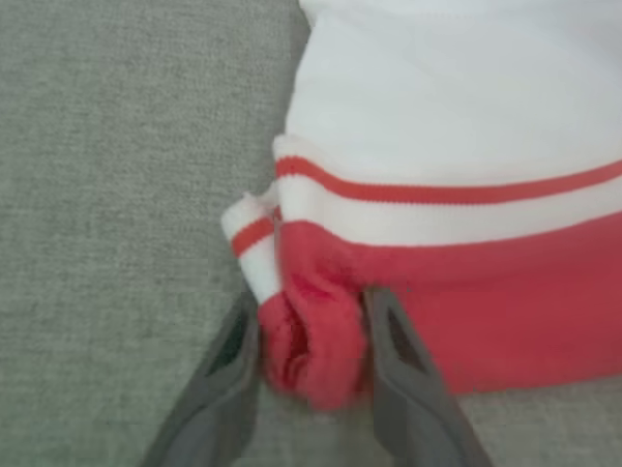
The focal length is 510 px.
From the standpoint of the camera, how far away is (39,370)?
0.09m

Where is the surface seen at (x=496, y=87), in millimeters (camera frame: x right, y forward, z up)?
(58, 163, 46)

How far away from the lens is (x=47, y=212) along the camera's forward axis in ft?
0.36

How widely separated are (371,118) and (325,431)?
0.09 meters

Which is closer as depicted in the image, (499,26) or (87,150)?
(87,150)

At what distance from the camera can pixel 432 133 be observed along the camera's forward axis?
0.15 m

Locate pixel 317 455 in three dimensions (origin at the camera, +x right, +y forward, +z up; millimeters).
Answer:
(1, 92, -42)

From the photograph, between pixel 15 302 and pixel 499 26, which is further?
pixel 499 26

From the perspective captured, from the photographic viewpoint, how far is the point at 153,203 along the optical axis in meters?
0.12

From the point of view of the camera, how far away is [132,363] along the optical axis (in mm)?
94

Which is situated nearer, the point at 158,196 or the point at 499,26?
the point at 158,196

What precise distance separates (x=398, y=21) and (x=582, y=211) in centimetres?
8.9

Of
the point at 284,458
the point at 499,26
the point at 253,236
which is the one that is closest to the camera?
the point at 284,458

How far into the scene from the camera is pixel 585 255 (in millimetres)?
131

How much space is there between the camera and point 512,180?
0.14 meters

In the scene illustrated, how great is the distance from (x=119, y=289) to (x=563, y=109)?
14.2cm

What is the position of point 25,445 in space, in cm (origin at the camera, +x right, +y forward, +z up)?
(-5.0, 8.2, -3.7)

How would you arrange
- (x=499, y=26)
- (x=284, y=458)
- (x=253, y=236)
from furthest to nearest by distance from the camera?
(x=499, y=26)
(x=253, y=236)
(x=284, y=458)

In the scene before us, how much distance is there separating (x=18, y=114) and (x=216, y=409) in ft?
0.30

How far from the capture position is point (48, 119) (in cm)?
12.4

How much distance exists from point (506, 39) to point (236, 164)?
0.11 metres

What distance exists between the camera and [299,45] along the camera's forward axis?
6.63 inches
